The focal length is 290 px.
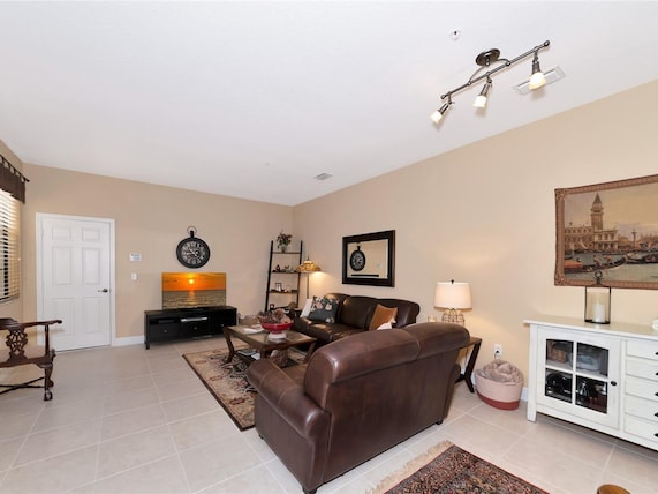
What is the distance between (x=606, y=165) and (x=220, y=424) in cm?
396

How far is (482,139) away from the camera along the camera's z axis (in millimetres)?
3375

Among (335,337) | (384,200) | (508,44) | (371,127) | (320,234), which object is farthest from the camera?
(320,234)

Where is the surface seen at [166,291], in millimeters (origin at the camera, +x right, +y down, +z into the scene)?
(-2880, 782, 5031)

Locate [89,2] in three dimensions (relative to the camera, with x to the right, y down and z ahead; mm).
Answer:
(-1318, -1337, 1543)

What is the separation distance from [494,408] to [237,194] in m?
5.13

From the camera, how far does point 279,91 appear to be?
2.39 metres

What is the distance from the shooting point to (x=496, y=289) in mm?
3238

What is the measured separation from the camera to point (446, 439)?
234cm

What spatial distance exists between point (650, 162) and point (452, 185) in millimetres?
1606

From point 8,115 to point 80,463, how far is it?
3.24 metres

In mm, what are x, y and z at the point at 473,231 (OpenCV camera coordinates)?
(1642, -179, 3443)

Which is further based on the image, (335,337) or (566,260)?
(335,337)

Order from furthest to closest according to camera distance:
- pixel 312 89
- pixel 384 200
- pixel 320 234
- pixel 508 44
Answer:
1. pixel 320 234
2. pixel 384 200
3. pixel 312 89
4. pixel 508 44

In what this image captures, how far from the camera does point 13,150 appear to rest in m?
3.56

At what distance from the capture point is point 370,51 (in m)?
1.97

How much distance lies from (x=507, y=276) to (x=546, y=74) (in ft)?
6.04

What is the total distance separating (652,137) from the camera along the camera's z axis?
2.41 m

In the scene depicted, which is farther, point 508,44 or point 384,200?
point 384,200

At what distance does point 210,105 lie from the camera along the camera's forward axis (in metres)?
2.58

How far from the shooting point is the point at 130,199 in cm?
479

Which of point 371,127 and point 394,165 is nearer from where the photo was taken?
point 371,127

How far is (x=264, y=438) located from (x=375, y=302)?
2551mm
